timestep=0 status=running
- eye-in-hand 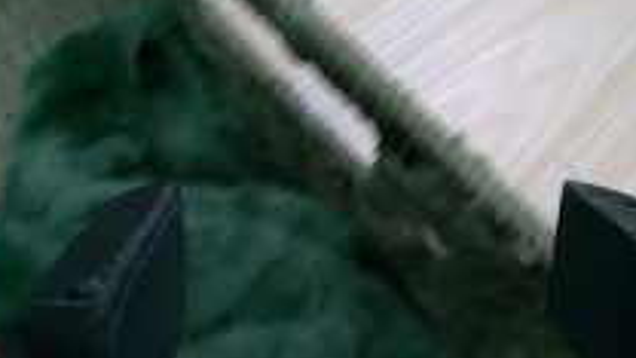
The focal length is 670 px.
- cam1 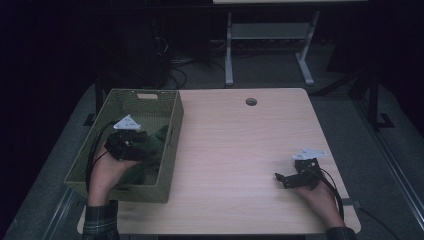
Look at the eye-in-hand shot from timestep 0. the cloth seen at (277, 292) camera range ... 0.17 meters
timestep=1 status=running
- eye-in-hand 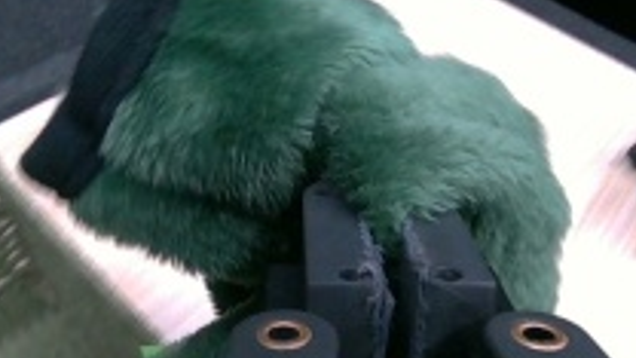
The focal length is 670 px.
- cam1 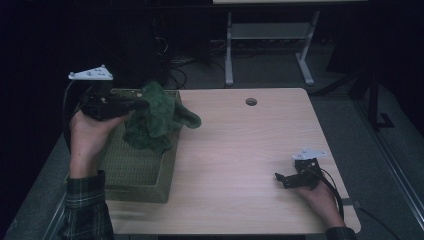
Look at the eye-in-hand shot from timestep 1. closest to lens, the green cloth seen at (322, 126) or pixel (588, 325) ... the green cloth seen at (322, 126)
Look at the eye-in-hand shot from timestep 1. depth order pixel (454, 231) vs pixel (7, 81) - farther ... pixel (7, 81)
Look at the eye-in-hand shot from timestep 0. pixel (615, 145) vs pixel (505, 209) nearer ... pixel (505, 209)
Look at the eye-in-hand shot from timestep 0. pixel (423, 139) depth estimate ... 0.14 meters
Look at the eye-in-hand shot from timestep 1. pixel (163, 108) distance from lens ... 0.11 meters
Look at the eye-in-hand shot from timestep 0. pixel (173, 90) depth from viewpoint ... 0.21 meters
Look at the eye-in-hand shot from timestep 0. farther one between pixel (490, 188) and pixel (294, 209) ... pixel (294, 209)
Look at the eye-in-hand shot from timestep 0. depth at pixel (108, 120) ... 0.20 meters
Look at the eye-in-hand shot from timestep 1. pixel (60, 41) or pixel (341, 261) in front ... pixel (341, 261)
